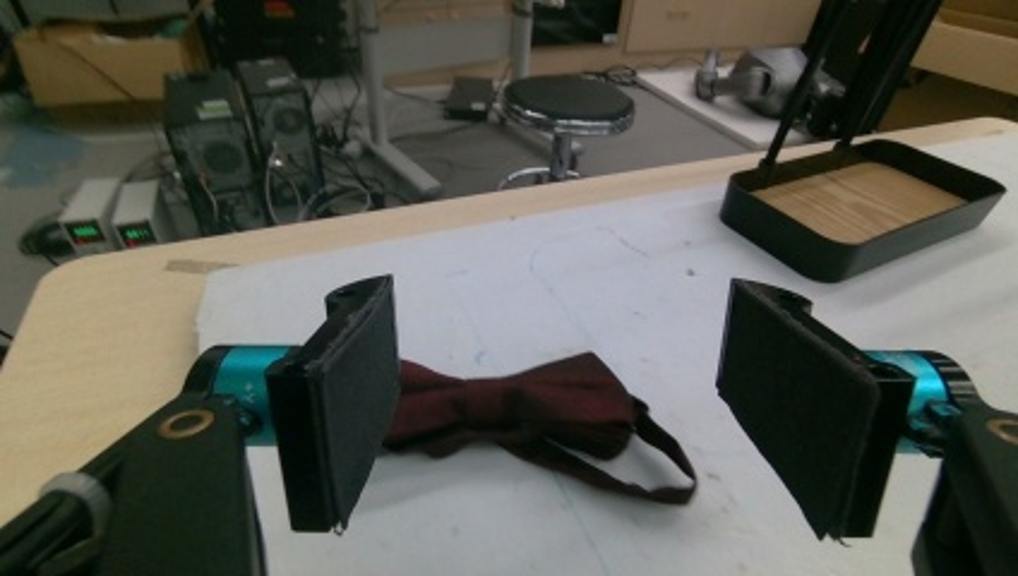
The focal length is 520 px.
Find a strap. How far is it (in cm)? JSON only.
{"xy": [541, 452], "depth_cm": 21.0}
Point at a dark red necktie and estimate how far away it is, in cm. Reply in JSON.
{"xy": [560, 406], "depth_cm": 20.3}
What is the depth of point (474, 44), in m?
1.878
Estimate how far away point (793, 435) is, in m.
0.083
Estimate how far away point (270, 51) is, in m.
2.379
